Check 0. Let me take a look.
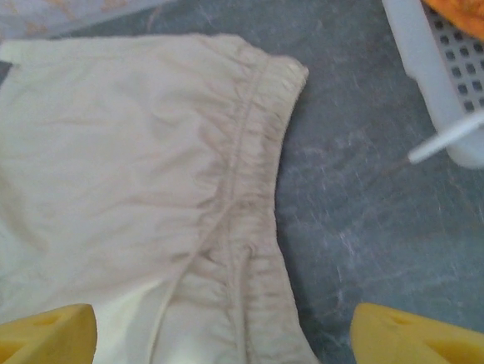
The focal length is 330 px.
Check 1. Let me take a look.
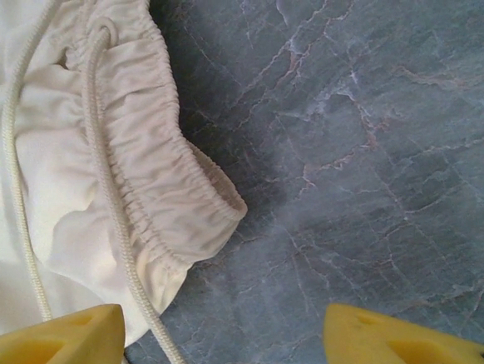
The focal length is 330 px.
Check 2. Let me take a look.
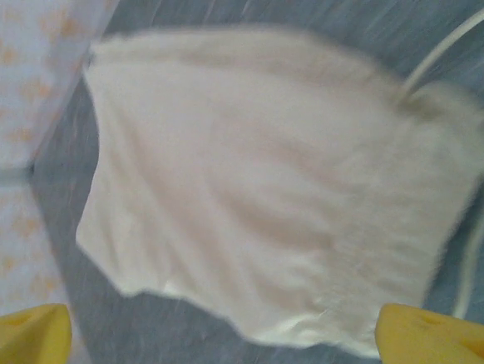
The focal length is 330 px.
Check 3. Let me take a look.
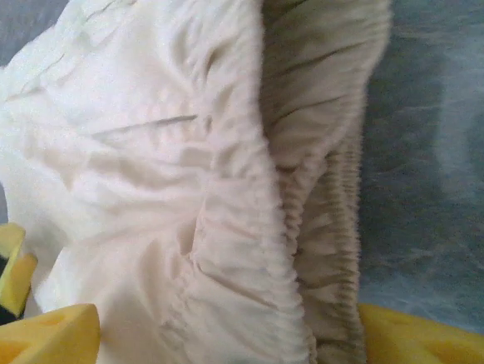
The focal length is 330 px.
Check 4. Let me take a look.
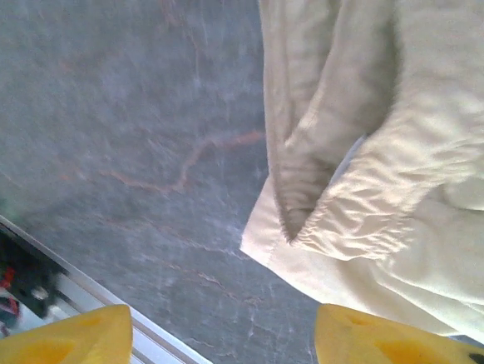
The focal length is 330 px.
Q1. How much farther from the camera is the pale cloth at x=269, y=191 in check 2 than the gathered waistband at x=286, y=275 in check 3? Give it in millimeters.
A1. 170 mm

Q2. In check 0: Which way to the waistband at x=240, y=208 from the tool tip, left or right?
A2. right

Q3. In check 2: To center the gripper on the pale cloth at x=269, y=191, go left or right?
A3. right

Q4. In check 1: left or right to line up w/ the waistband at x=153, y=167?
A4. left

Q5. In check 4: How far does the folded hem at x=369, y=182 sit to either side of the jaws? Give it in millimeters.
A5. right 56 mm

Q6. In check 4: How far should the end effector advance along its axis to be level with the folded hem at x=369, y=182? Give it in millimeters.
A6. 46 mm

